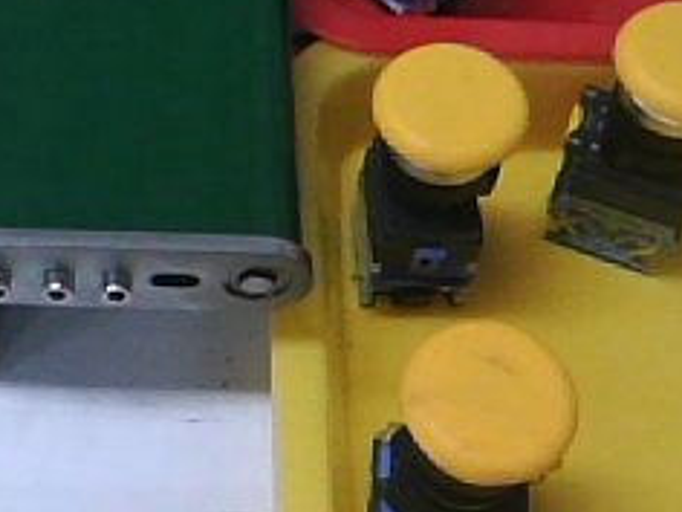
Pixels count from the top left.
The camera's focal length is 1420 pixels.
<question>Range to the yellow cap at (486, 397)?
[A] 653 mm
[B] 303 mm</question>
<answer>[B]</answer>
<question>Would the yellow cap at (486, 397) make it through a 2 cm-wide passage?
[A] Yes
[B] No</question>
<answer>[B]</answer>
